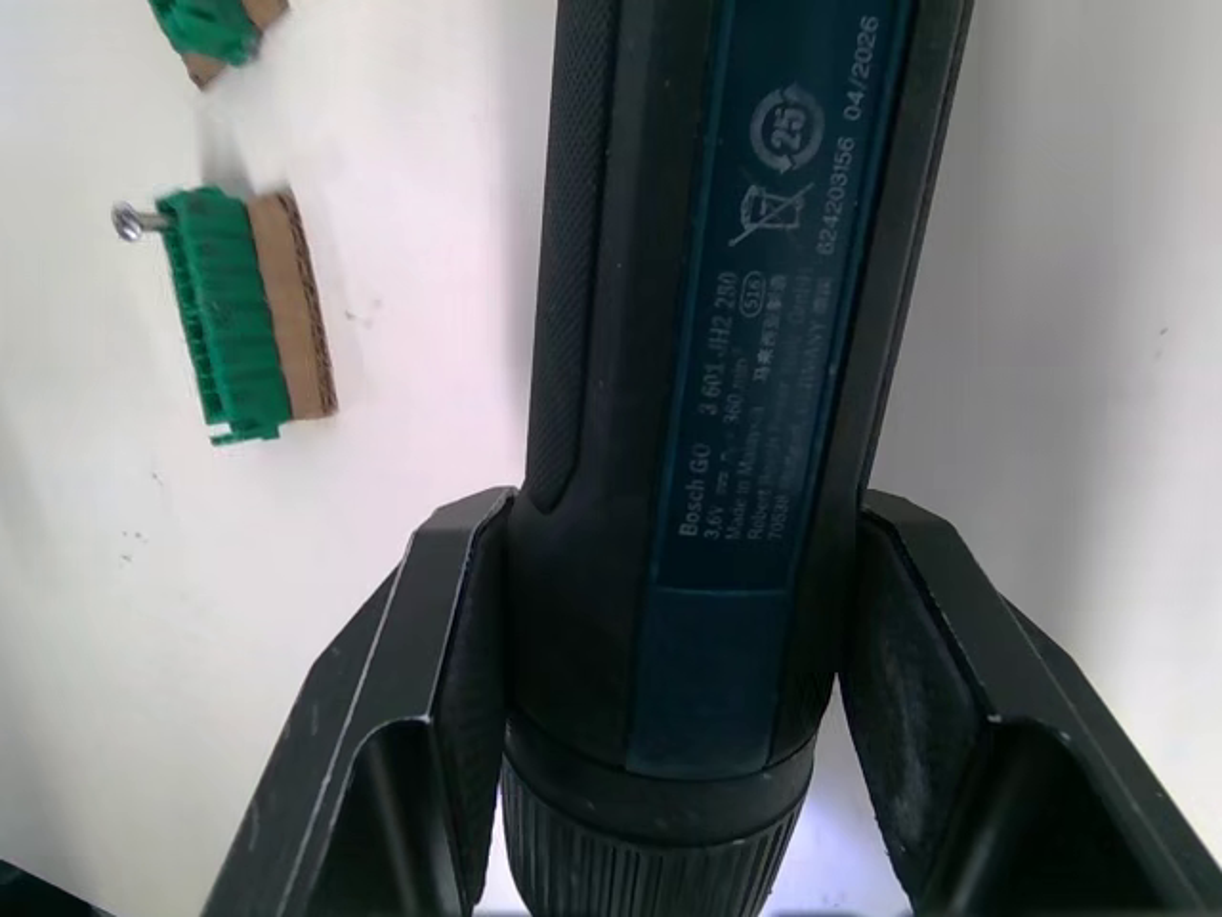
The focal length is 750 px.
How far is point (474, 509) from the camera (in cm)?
8.3
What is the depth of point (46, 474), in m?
0.20
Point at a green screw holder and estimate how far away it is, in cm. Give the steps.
Location: (218, 29)
Edges: (165, 32), (258, 32)
Span in pixels = 258 − 165 = 93 px
Actual span ≈ 1.6 cm
Distance from the camera = focal length × actual span ÷ span in pixels = 750 × 1.6 ÷ 93 = 12.9 cm
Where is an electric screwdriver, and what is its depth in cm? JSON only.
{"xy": [745, 148], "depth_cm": 6.0}
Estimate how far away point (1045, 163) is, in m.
0.09
